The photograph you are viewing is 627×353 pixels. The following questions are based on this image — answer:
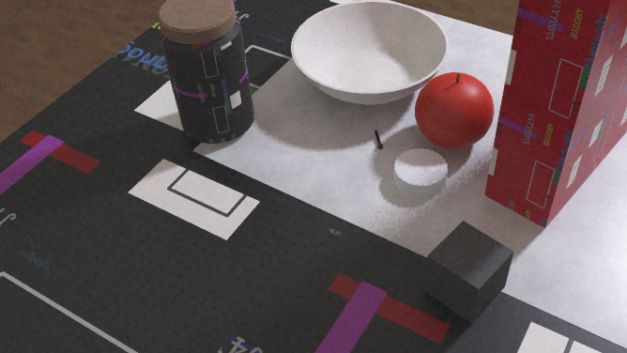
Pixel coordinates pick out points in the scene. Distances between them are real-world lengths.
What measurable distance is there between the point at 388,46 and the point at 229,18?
0.22 meters

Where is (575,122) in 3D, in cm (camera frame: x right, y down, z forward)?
(18.0, -3.7, 47.0)

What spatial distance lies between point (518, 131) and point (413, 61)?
0.21 metres

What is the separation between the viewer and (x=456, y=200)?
0.58m

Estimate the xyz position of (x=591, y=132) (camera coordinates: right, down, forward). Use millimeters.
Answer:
(212, -33, 520)

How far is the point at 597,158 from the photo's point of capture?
22.81 inches

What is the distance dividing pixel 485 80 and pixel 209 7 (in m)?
0.29

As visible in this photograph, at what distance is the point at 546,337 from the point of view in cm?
48.6

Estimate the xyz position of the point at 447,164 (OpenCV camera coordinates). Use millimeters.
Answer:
(115, -10, 587)

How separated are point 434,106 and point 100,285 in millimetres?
310

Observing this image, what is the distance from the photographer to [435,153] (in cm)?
59.7

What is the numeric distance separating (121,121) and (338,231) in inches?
10.15

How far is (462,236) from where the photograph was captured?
0.50 metres

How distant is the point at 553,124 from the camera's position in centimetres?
48.4

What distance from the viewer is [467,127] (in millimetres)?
580

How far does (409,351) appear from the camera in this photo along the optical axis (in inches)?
19.09

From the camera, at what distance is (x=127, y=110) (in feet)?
2.25
